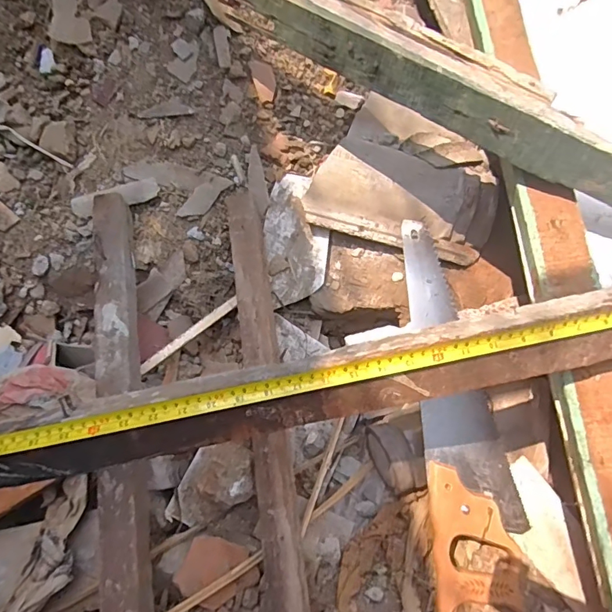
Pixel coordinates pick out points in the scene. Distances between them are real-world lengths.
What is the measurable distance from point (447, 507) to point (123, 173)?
64.7 centimetres

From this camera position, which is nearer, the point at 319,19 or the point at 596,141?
the point at 596,141

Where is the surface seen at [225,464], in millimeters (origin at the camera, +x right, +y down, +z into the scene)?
(-103, 203, 584)

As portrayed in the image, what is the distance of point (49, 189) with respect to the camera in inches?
27.26

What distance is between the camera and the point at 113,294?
0.589 metres

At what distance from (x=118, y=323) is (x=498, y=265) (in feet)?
1.834

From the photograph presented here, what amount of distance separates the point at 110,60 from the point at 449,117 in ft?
1.774

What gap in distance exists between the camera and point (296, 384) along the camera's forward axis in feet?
1.311

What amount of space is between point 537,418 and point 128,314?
578 millimetres

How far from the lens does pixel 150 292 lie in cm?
70.1

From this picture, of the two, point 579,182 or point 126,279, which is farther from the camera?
point 126,279

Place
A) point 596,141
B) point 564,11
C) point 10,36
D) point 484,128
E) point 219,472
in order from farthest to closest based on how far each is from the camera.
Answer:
point 10,36 → point 564,11 → point 219,472 → point 484,128 → point 596,141

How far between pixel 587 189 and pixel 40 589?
753mm

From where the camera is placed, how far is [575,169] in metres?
0.484

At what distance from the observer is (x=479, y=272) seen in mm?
696

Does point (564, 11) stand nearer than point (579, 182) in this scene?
No

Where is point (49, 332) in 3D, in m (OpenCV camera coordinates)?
(-0.395, 0.041, 0.704)

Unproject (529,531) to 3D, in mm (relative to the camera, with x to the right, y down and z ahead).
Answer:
(283, 285, 579)

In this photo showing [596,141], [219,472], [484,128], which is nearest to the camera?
[596,141]

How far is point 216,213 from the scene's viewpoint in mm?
701

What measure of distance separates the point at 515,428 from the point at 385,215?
35.9cm

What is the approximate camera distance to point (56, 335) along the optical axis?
0.707 m

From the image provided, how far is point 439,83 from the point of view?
1.639 feet
